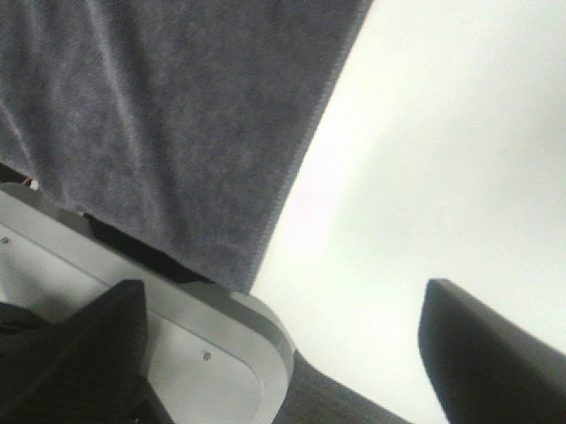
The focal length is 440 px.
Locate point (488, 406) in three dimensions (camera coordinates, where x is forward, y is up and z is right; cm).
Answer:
(8.7, -4.1, 4.0)

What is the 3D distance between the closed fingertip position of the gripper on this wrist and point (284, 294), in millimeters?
184

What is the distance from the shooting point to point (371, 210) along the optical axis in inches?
10.79

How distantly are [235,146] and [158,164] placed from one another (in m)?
0.056

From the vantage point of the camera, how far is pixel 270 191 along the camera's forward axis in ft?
0.934

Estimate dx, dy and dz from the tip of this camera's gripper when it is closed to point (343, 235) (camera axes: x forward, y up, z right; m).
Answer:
(0.161, 0.007, 0.038)

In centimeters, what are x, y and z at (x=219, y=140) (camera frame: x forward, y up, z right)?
(28.4, 3.7, -4.1)

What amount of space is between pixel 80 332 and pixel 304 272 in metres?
0.214

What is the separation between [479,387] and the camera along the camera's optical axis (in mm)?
91

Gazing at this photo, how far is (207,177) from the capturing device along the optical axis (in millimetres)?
292

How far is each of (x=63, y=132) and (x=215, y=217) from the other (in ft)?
0.397

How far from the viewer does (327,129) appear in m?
0.268

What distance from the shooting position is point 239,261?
0.299 meters

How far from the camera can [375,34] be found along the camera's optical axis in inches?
9.82

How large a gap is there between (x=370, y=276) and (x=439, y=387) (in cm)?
17.6

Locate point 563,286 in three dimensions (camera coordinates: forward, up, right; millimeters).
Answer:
(261, -53, 164)

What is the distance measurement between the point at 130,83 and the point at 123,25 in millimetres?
35

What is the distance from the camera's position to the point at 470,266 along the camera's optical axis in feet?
0.885

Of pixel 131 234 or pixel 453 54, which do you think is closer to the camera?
pixel 453 54

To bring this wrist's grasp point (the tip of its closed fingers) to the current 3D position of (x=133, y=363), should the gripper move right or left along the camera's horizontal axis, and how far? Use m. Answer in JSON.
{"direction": "left", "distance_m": 0.037}

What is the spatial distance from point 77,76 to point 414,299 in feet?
0.860

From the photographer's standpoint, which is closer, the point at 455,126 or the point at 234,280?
the point at 455,126

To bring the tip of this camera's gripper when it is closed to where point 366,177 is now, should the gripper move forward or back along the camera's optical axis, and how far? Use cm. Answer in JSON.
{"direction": "forward", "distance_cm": 14.9}

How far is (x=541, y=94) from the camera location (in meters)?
0.240

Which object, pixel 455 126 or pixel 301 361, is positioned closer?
pixel 455 126
